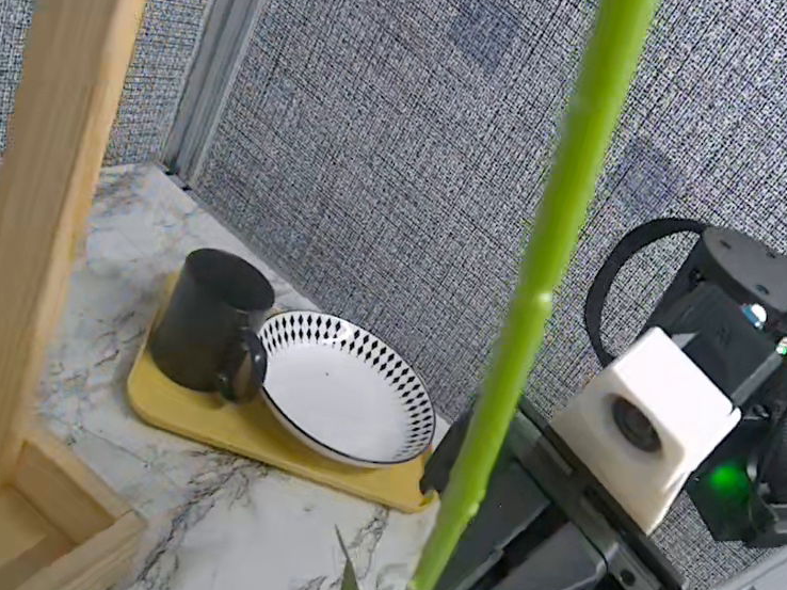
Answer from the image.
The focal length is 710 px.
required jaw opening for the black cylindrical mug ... 8.6 cm
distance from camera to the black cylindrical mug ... 61.7 cm
